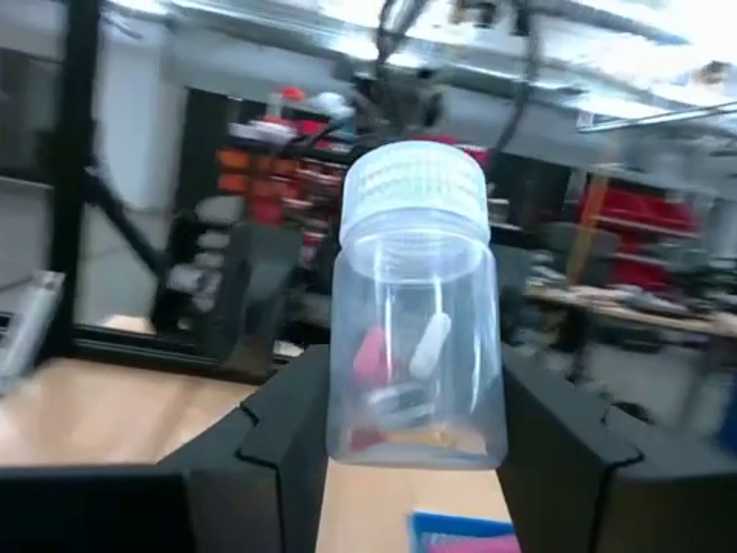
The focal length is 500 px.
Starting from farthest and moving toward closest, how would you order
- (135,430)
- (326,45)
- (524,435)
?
(326,45) > (135,430) > (524,435)

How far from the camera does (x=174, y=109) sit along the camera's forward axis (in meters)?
3.96

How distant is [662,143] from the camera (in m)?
4.35

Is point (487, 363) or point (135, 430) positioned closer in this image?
point (487, 363)

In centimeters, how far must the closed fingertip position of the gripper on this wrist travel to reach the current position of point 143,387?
56.0

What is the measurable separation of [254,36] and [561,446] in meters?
4.29

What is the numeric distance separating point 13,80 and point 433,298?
178.16 inches

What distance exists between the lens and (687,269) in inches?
121.58

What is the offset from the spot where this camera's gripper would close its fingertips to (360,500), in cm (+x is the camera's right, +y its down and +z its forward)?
(-1.7, 18.8, 34.7)

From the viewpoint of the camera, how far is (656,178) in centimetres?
438.8

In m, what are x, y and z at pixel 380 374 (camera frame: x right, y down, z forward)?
(0.002, 0.017, 0.089)

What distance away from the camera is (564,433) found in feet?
0.23

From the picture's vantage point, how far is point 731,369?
111.04 inches

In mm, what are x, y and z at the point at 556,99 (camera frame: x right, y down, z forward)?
(1608, -1519, 4263)

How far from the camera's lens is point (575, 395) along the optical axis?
0.08 meters

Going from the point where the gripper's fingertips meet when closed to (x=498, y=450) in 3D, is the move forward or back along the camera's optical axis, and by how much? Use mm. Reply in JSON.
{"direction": "back", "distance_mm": 22}

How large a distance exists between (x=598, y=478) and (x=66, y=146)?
683 mm

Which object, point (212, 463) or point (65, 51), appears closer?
point (212, 463)

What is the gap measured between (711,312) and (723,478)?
10.266 ft

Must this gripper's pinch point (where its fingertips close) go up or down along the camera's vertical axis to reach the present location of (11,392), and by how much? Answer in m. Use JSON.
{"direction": "down", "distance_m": 0.105}

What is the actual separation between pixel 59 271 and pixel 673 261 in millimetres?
3587

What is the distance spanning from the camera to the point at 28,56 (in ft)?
11.43

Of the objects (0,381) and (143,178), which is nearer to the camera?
(0,381)

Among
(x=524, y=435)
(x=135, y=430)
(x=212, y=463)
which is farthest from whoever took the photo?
(x=135, y=430)

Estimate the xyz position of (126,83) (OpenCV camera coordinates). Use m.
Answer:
(-1.924, -1.532, 3.881)

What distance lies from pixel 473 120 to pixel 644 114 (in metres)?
1.46

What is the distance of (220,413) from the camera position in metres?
0.56
